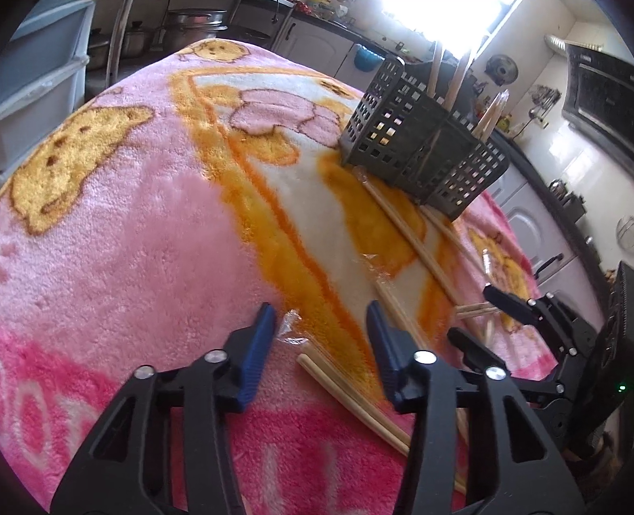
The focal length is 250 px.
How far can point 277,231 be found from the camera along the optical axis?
6.00 inches

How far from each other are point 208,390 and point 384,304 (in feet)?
0.403

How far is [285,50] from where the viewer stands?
3.709 feet

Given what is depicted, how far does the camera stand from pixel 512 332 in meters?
0.226

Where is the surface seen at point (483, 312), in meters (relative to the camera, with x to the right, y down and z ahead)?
(0.155, 0.052, 0.190)

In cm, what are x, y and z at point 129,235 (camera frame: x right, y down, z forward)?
(-10.0, -1.1, 10.5)

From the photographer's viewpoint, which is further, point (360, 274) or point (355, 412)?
point (360, 274)

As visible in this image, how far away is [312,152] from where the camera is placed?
22.5 centimetres

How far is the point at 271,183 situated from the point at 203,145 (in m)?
0.066

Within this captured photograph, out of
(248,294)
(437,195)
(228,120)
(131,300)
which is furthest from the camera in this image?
(437,195)

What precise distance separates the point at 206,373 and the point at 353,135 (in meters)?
0.243

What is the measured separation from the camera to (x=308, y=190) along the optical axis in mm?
188

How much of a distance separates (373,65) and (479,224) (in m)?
1.283

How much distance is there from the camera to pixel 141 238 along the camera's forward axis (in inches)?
4.22

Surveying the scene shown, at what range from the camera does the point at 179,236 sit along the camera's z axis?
0.119 metres

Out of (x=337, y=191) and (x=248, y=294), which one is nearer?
(x=248, y=294)

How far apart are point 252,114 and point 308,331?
0.221m

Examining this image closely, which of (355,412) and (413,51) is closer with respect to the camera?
(355,412)

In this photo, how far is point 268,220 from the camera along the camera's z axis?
0.153 meters

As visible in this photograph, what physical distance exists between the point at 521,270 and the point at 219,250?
0.517 m

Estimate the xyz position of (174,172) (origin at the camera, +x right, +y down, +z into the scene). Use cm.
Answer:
(-9.5, -5.6, 14.0)

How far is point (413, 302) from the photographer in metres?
0.171

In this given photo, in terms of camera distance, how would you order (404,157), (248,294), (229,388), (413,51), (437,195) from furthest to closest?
(413,51)
(437,195)
(404,157)
(248,294)
(229,388)
